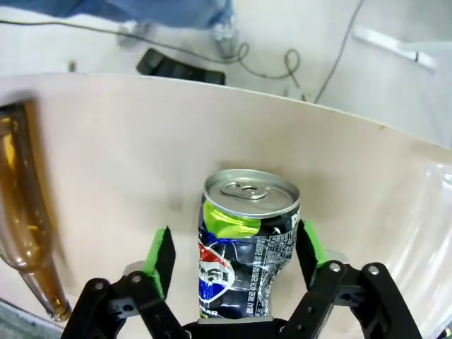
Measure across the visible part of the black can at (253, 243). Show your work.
Physical size ≈ 4.5 cm
Endpoints: (199, 243), (294, 243)
Apparent size = 294 − 199 = 95 px
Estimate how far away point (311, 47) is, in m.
0.865
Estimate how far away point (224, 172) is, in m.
0.130
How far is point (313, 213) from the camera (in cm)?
14.4
